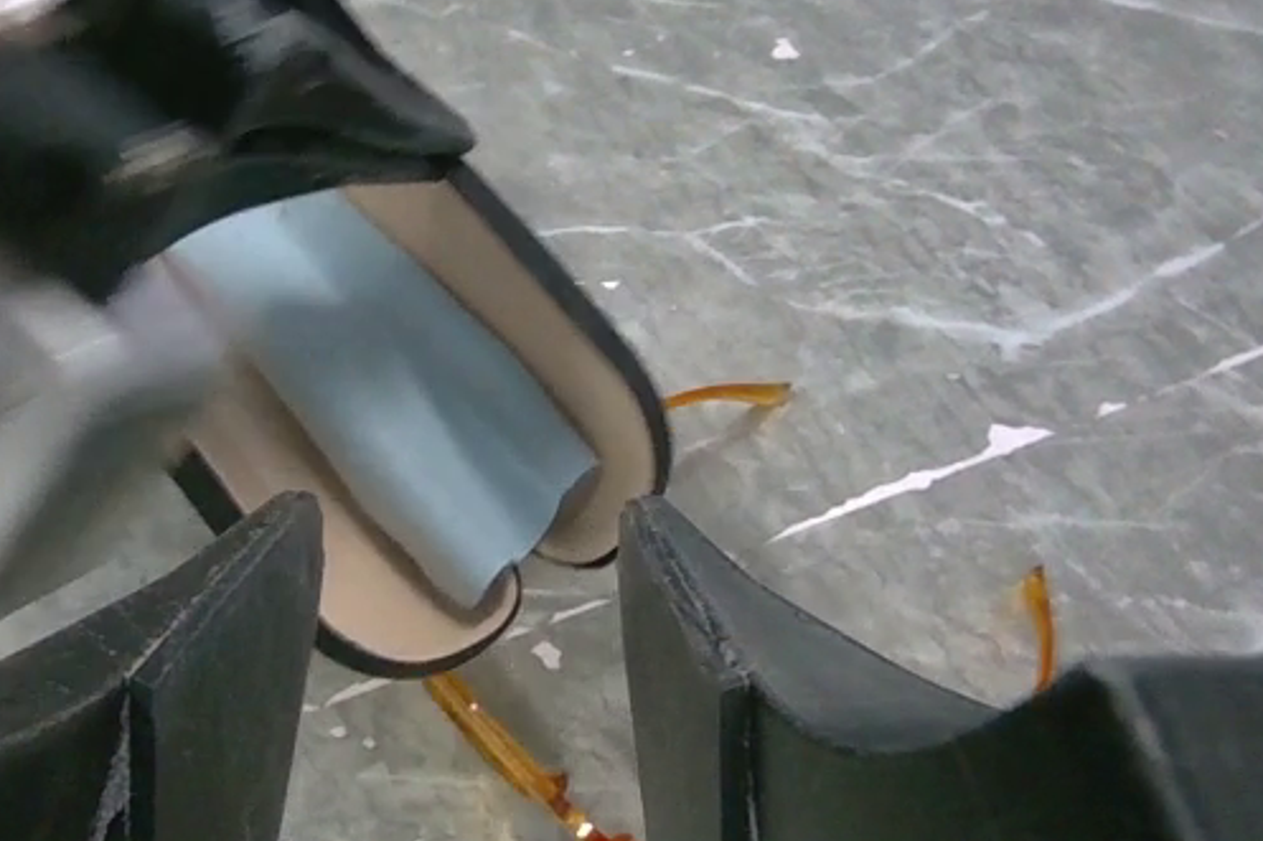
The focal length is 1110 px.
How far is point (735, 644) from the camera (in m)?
0.090
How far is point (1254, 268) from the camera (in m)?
0.385
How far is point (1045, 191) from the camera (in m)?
0.400
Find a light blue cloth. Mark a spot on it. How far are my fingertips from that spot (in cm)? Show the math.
Where the fingertips would meet: pixel (470, 520), depth ~ 14.9 cm
Light blue cloth: pixel (435, 425), depth ~ 25.5 cm
Forward = object depth - fingertip depth = 25.5 - 14.9 = 10.6 cm
Right of the fingertips ~ -1.2 cm
Down from the fingertips ~ -0.8 cm
Distance = sqrt(forward**2 + right**2 + down**2) = sqrt(10.6**2 + (-1.2)**2 + (-0.8)**2) = 10.7 cm
